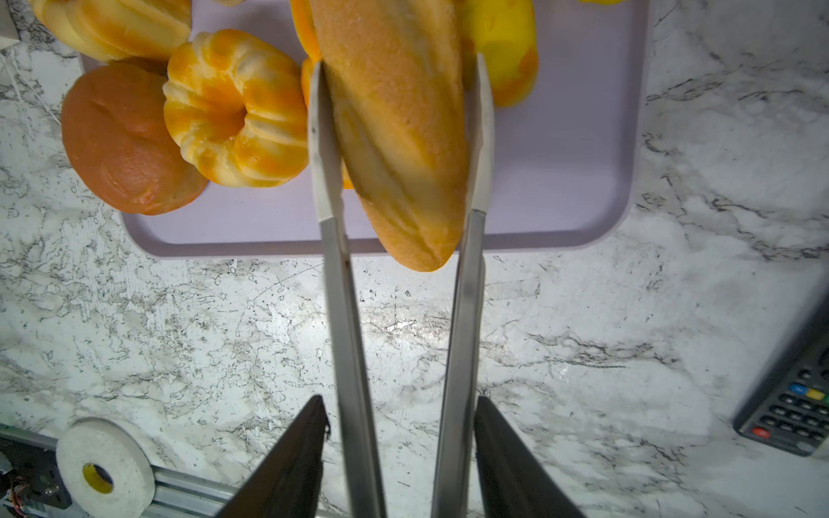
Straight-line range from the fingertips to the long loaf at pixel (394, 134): 104 millimeters.
